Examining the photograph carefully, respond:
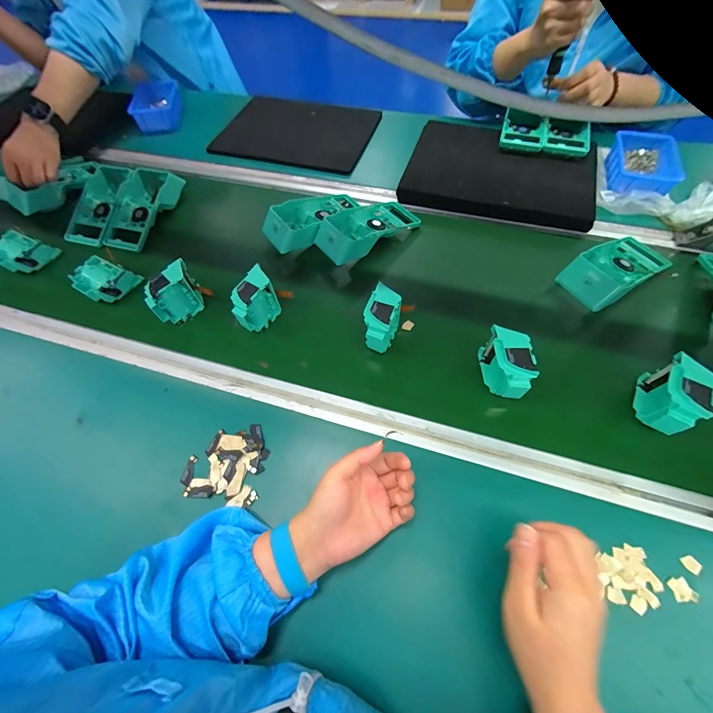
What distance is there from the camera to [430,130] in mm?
713

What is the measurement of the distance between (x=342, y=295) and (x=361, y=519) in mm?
336

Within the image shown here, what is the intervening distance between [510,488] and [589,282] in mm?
320

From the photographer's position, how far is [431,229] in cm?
60.6

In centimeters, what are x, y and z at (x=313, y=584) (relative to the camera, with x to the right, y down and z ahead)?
(-4.4, 23.1, 33.0)

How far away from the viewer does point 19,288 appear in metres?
0.62

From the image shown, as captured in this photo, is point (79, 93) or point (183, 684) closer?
point (183, 684)

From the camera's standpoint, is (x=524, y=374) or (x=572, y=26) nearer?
(x=524, y=374)

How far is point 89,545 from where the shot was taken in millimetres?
387

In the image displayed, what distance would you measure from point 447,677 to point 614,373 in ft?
1.40

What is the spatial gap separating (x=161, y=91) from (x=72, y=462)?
0.92 m

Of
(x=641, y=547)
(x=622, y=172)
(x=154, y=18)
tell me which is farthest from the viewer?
(x=154, y=18)

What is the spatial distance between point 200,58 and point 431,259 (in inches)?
39.98

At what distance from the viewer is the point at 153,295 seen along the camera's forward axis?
18.34 inches

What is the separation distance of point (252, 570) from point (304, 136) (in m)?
0.86

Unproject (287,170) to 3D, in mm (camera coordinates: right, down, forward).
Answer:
(-151, -407, 717)

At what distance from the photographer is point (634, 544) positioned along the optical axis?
354mm

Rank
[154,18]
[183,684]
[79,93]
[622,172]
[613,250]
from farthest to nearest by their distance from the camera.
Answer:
[154,18], [79,93], [622,172], [613,250], [183,684]

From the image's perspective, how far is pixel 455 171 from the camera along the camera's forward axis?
62.3cm

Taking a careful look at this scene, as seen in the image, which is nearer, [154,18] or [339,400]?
[339,400]

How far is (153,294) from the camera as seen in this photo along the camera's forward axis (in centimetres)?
46.6

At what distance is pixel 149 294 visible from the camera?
18.61 inches

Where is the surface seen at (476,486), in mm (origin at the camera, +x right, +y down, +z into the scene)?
(143, 154, 388)
